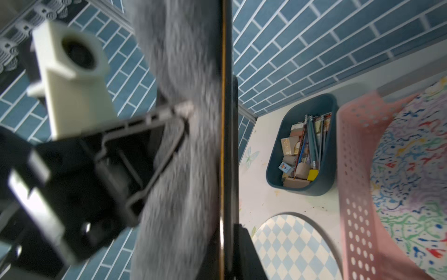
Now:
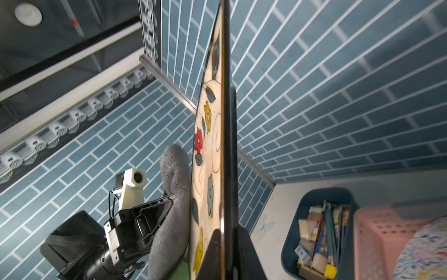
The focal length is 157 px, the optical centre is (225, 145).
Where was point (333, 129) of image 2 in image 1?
[314, 26]
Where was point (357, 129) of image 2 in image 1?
[342, 19]
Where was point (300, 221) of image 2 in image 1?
[283, 140]
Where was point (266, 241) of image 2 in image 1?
[252, 169]
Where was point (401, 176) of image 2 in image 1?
[385, 69]
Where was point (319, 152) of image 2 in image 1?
[300, 65]
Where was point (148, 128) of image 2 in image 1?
hidden
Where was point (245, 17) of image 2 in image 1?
out of view
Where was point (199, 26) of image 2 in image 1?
out of view
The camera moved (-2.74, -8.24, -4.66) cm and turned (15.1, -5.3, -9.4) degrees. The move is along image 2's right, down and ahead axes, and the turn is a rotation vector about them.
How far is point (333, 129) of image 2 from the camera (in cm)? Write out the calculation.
Same point in image 1: (314, 26)
Lens distortion: small, but non-square pixels can throw off triangulation
Estimated depth ≈ 47.3 cm
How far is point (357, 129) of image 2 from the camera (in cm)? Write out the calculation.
Same point in image 1: (342, 19)
Lens distortion: small, but non-square pixels can throw off triangulation
Estimated depth ≈ 43.3 cm
